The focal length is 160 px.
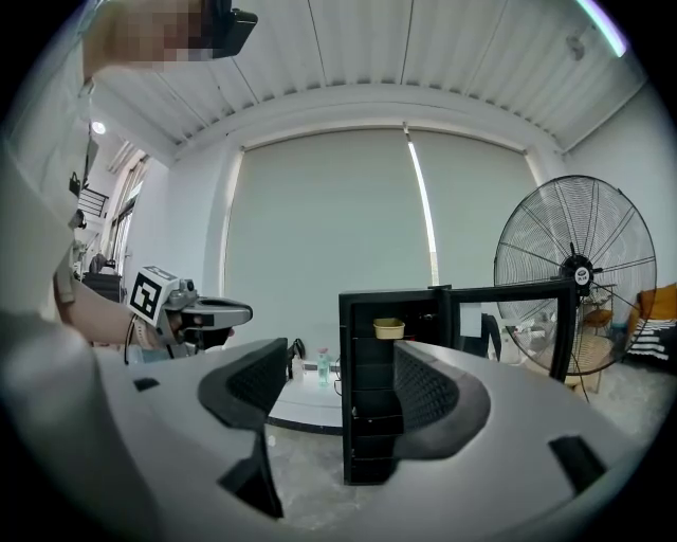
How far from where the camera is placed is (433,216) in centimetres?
113.5

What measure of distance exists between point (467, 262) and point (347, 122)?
1.669m

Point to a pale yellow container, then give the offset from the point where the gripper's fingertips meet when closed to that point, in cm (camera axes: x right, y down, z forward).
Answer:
(387, 328), offset (18.8, 17.0, 44.2)

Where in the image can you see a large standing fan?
[577,277]

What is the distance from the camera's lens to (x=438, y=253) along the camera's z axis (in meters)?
1.103

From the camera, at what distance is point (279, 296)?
3.940 feet

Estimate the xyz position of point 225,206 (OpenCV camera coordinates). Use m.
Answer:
(-1.079, -0.584, 1.301)

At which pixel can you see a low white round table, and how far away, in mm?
(309,400), 896 mm

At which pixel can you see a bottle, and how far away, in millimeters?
[323,367], 963 millimeters

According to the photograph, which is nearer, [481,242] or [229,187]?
[481,242]

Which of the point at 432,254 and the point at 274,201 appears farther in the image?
the point at 274,201

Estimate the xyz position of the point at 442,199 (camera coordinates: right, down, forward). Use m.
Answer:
(0.876, -0.570, 1.139)

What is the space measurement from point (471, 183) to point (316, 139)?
1538 millimetres

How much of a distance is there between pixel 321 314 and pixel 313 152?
1.443 metres

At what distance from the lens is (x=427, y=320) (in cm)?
54.7

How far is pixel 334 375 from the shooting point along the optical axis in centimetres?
108.3

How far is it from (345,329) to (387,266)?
0.732 metres

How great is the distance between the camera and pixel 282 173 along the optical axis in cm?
132.0

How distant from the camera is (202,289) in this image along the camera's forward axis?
1.054 m

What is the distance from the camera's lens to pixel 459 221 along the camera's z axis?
1.106 meters

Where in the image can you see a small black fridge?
[383,393]
